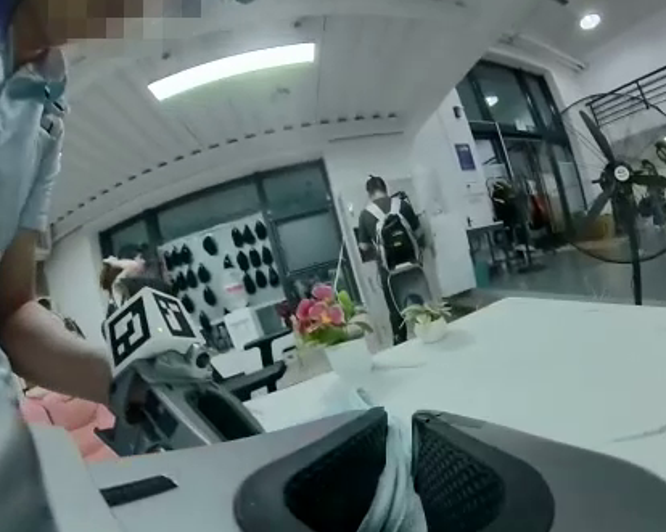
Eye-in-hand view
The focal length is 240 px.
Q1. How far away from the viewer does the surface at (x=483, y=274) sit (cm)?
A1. approximately 269.1 centimetres

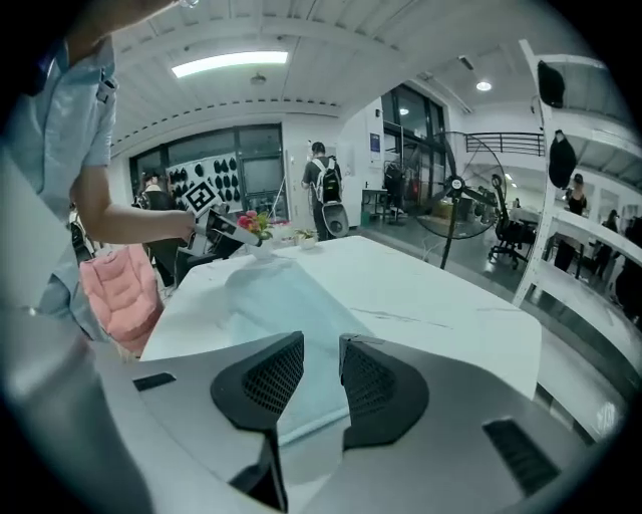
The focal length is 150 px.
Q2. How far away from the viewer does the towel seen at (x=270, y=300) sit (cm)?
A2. approximately 29.1 centimetres

